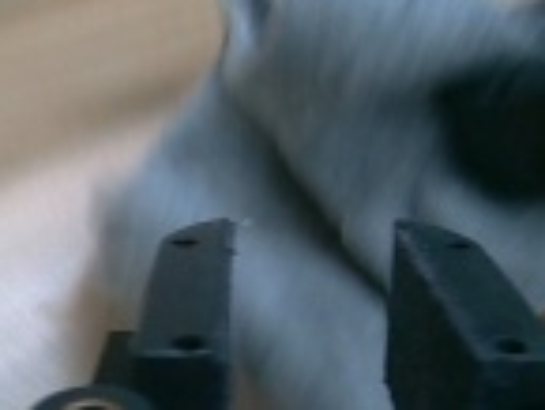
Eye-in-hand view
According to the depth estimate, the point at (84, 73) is 19.3 centimetres from the camera.
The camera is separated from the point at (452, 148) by 13.9 centimetres.
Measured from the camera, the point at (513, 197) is 14.1 centimetres away.
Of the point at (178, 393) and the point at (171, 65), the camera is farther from the point at (171, 65).
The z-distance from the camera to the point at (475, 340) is 7.9 centimetres.
